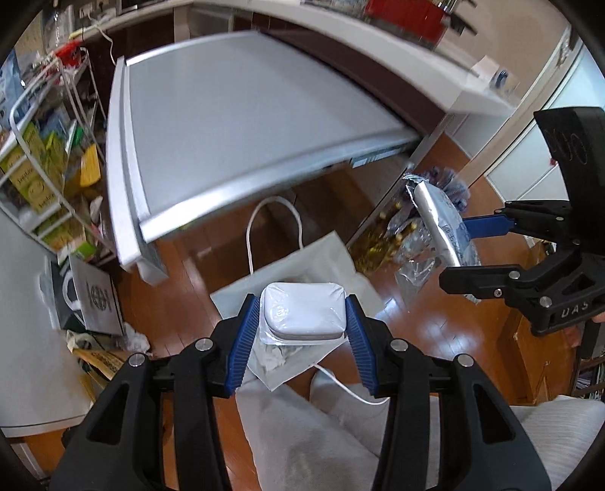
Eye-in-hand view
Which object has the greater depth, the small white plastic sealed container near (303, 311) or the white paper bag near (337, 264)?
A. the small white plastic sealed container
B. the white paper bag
B. the white paper bag

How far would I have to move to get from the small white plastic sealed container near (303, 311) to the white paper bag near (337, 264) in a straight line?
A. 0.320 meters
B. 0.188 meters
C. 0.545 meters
A. 0.320 meters

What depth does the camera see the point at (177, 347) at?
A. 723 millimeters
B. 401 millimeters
A. 723 millimeters

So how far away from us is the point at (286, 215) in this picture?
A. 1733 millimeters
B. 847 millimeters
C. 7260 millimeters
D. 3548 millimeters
B. 847 millimeters

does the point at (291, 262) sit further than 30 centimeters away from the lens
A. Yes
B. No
A. Yes

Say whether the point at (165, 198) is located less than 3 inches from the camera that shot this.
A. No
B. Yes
A. No

